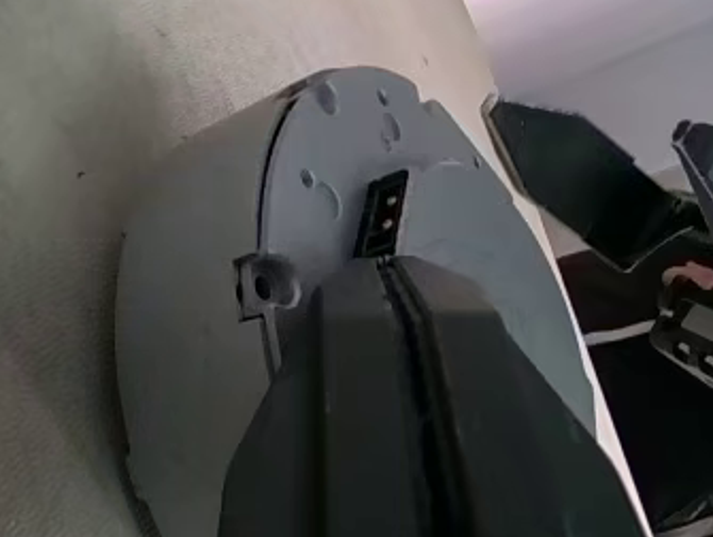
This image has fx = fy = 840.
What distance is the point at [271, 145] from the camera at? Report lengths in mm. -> Measured from the camera, the point at [271, 145] is 115 millimeters away.
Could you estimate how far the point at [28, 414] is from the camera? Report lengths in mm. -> The point at [28, 414] has a depth from the camera of 105 millimeters.
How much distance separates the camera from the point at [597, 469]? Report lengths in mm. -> The point at [597, 469] appears at a camera distance of 66 millimeters.
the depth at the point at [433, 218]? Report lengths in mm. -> The camera's distance to the point at [433, 218] comes out to 145 millimeters.
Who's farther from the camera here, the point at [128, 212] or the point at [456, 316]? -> For the point at [128, 212] versus the point at [456, 316], the deeper object is the point at [128, 212].
